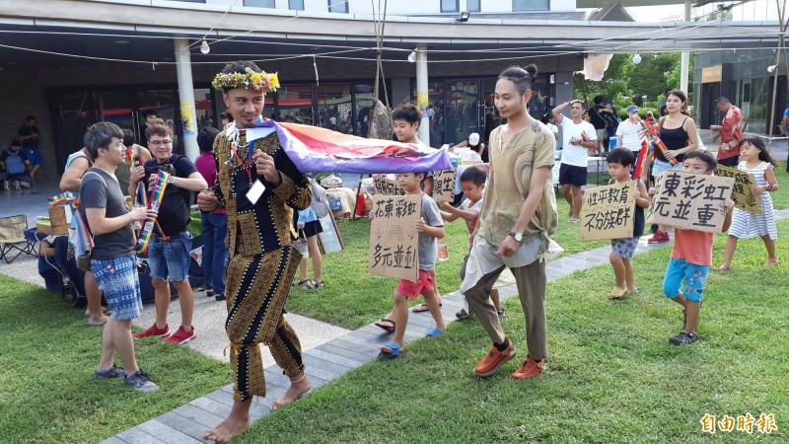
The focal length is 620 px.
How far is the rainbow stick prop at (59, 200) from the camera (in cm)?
577.3
